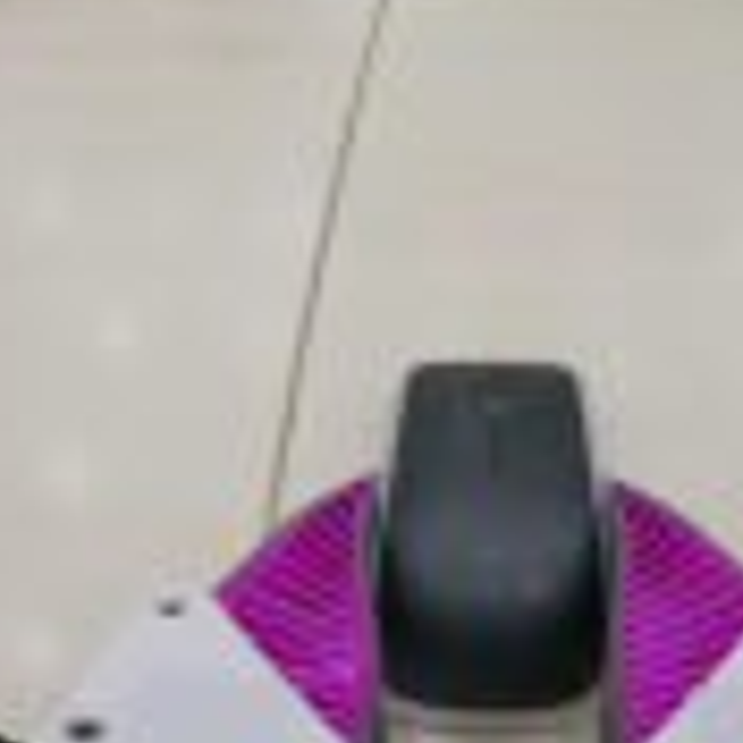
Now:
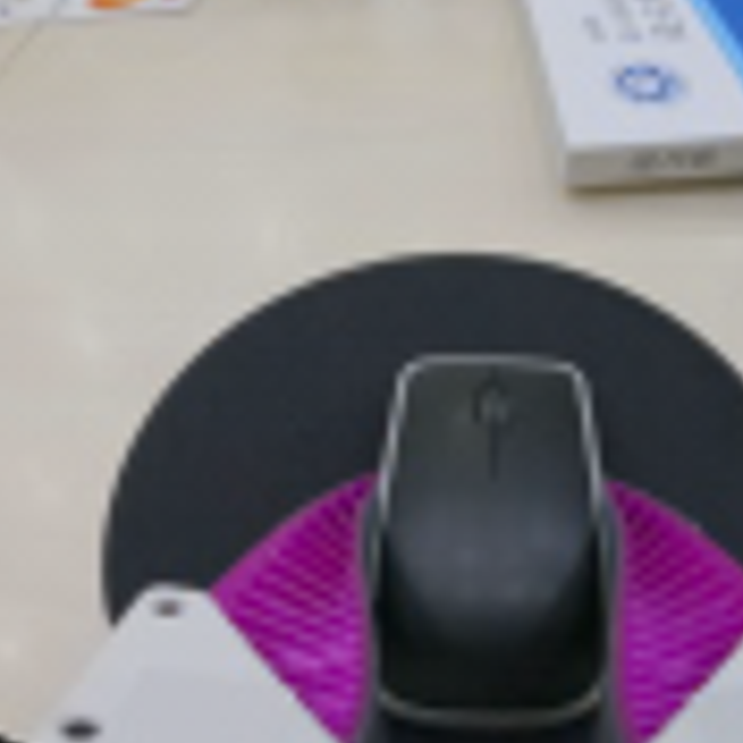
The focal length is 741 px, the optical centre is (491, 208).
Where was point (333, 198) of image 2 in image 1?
out of view
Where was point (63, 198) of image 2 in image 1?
[584, 100]
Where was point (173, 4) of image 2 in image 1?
out of view
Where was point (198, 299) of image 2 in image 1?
out of view
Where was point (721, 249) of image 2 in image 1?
out of view
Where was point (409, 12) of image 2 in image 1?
out of view
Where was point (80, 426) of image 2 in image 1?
out of view
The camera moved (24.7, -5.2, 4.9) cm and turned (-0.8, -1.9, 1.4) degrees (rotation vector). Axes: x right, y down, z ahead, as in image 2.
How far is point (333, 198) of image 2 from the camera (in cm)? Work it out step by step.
In image 1: out of view, so can't triangulate
Depth by eye ~ 29.7 cm
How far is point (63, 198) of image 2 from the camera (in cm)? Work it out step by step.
In image 1: (584, 100)
Lens distortion: too large to triangulate
Depth by eye ~ 29.4 cm
